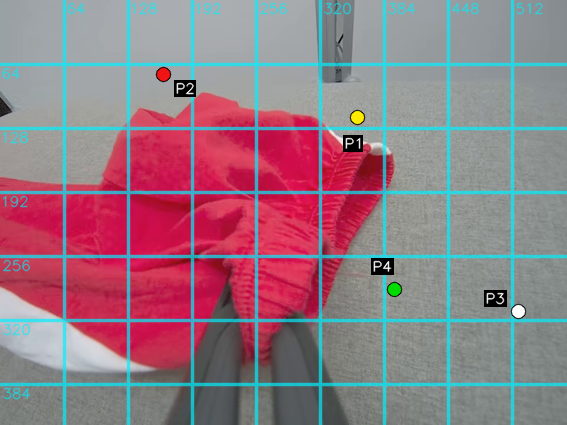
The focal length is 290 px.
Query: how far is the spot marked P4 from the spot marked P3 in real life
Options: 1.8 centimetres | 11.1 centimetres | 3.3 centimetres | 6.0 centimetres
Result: 6.0 centimetres
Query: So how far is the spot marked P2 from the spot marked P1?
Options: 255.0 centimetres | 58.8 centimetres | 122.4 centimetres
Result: 58.8 centimetres
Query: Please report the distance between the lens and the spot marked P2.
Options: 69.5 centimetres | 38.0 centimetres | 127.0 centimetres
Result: 69.5 centimetres
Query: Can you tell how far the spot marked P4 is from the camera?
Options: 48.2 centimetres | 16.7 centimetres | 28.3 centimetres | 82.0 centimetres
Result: 16.7 centimetres
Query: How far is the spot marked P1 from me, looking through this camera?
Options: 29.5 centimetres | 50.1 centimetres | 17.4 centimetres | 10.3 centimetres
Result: 29.5 centimetres
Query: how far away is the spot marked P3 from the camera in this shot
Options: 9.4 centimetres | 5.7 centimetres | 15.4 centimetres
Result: 15.4 centimetres
